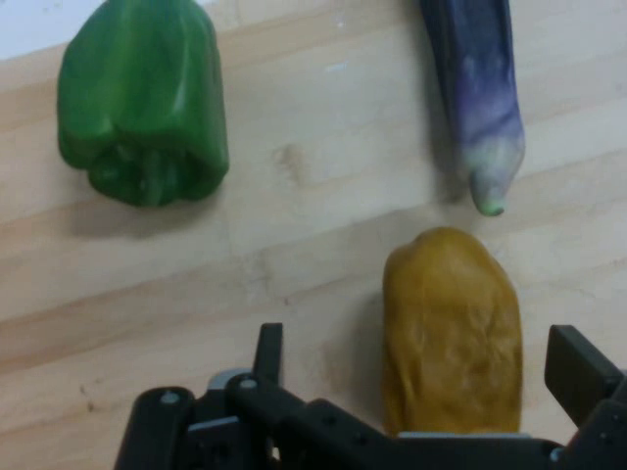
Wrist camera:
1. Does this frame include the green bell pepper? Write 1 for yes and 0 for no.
1
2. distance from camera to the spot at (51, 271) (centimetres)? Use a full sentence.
In camera coordinates, the spot at (51, 271) has a depth of 27.6 cm.
